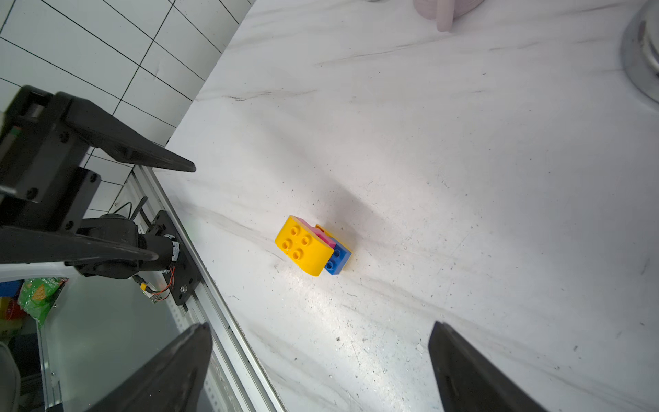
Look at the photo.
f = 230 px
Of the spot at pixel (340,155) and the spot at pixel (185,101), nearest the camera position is the spot at pixel (340,155).
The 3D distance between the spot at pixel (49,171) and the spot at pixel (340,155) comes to 290 millimetres.
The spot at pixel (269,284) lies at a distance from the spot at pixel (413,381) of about 220 millimetres.
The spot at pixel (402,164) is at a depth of 303 millimetres.
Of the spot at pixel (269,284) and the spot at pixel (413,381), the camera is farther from the spot at pixel (269,284).
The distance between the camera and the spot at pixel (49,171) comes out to 157 millimetres.
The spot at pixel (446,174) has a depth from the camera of 277 millimetres.
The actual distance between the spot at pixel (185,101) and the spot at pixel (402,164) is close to 598 millimetres.
